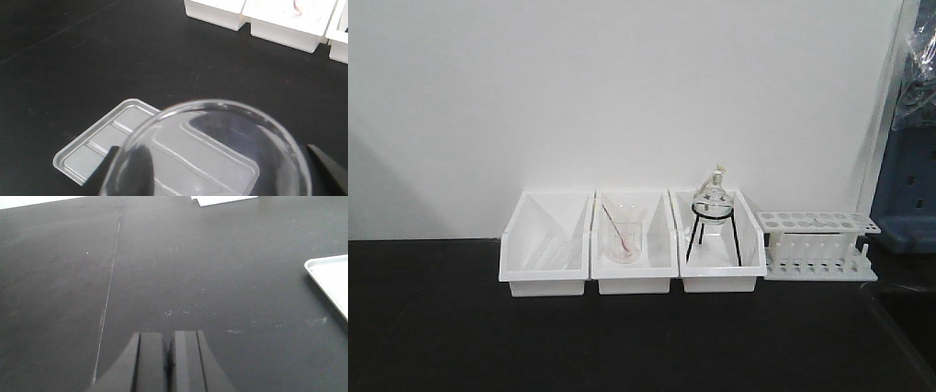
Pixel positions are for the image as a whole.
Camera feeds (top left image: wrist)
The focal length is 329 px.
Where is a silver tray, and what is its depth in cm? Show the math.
Position in the image: (93, 151)
Endpoints: (65, 173), (140, 100)
Apparent size = sqrt((140 - 65)^2 + (173 - 100)^2) = 105 px
Real size ≈ 14.2 cm
Distance from the camera = focal length * real size / apparent size = 329 * 14.2 / 105 = 44.5 cm
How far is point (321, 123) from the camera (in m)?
0.476
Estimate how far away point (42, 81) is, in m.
0.548
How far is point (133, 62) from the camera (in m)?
0.591
